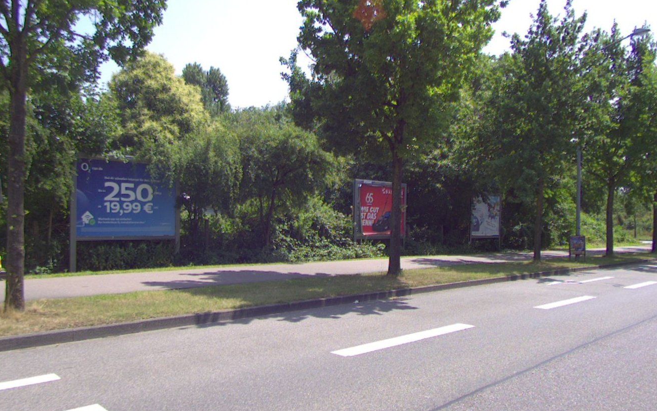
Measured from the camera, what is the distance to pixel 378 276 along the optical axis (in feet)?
46.6

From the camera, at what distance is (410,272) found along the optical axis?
15525 mm

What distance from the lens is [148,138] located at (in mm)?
17279

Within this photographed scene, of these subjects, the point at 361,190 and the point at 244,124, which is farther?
the point at 361,190

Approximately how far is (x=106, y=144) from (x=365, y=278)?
982 centimetres

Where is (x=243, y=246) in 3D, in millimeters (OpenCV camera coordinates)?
(-3317, 1544, 19130)

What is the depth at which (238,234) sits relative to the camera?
68.9ft

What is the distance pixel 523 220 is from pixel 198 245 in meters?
23.2

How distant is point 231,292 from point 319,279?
11.1 ft

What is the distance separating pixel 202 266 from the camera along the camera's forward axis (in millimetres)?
14883

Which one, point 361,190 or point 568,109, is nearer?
point 568,109

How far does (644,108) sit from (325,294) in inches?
980

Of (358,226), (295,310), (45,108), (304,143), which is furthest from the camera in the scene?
(358,226)

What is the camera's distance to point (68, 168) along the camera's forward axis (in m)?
14.5

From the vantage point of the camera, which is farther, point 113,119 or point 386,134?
point 113,119

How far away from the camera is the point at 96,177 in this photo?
632 inches

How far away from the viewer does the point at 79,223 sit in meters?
15.7

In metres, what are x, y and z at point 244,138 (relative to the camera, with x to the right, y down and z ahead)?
(-3.33, -2.53, 19.52)

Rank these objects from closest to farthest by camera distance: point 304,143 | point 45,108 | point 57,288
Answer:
1. point 57,288
2. point 45,108
3. point 304,143

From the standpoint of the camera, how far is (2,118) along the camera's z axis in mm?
12421

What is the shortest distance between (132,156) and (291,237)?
7.91m

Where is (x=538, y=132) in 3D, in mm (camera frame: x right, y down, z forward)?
(7767, -2579, 19761)

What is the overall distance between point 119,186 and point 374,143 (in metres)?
8.85
